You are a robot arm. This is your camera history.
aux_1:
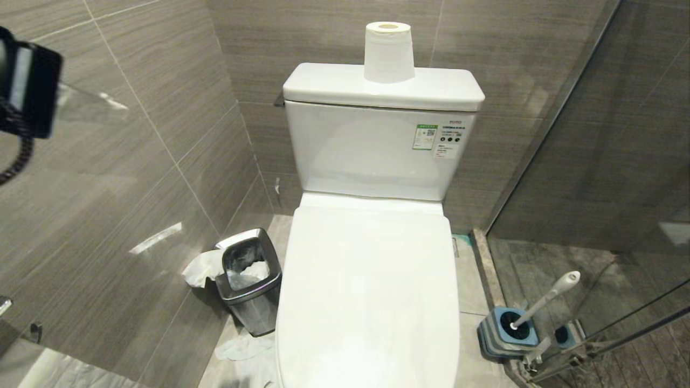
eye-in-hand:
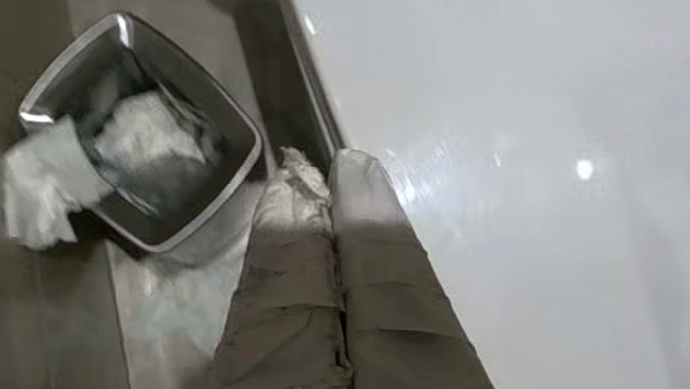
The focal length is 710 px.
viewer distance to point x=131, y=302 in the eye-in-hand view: 94.1 cm.
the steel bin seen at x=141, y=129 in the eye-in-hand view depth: 80.0 cm.
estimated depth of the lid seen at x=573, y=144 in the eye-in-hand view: 54.4 cm.
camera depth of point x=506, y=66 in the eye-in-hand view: 54.9 cm.
